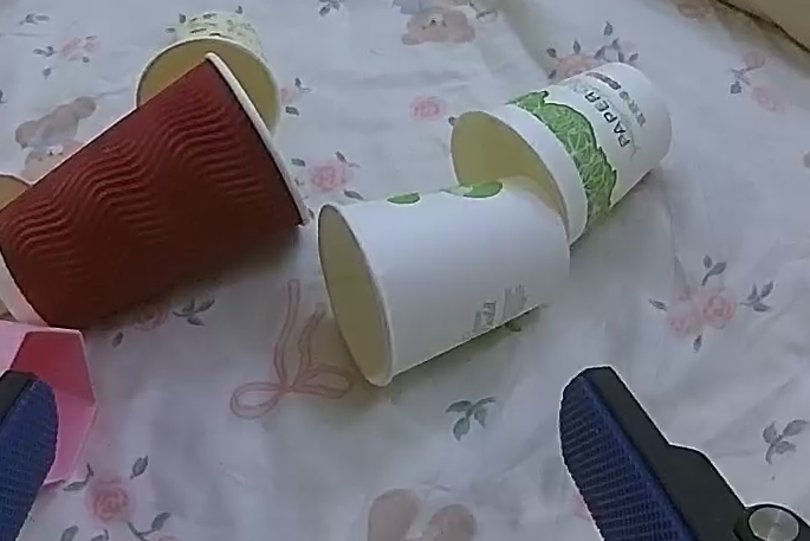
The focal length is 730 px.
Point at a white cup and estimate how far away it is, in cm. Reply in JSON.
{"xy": [426, 274], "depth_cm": 24.1}
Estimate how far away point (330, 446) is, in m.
0.262
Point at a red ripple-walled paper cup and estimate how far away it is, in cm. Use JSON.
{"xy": [182, 188], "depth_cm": 28.2}
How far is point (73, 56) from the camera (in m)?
0.461
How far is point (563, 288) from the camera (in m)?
0.291
